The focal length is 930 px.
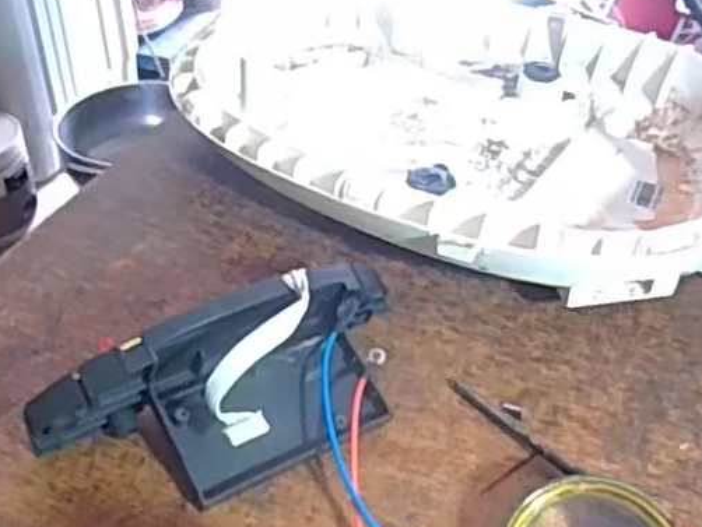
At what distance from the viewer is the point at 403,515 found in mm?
380

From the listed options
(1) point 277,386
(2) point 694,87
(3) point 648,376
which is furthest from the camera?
(2) point 694,87

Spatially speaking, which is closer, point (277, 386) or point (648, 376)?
point (277, 386)

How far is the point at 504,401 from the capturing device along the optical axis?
0.430 m

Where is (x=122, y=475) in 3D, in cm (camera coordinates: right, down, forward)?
(-9.6, 8.9, 38.5)

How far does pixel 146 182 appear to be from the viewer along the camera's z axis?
54.5 cm

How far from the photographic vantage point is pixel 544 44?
2.088ft

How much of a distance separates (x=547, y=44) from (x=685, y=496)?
344mm

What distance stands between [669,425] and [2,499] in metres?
0.291

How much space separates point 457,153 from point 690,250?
0.177 m

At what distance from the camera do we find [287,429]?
0.400 m

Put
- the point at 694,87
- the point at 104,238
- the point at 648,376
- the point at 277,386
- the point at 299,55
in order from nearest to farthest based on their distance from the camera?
the point at 277,386 → the point at 648,376 → the point at 104,238 → the point at 694,87 → the point at 299,55

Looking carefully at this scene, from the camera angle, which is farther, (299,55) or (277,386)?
(299,55)

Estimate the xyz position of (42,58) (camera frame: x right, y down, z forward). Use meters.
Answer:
(-0.622, -0.415, 1.837)

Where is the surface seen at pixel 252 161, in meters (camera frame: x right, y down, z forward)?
(-0.053, -0.055, 0.499)

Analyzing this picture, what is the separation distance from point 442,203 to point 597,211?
0.118 metres

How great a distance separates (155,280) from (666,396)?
257 millimetres

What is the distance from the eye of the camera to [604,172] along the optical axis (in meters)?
0.546

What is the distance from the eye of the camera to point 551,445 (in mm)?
413

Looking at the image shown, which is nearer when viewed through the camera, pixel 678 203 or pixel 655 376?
pixel 655 376

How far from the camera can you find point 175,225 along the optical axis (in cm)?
51.5

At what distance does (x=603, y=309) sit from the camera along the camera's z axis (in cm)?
48.1

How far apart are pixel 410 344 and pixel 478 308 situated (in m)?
0.046
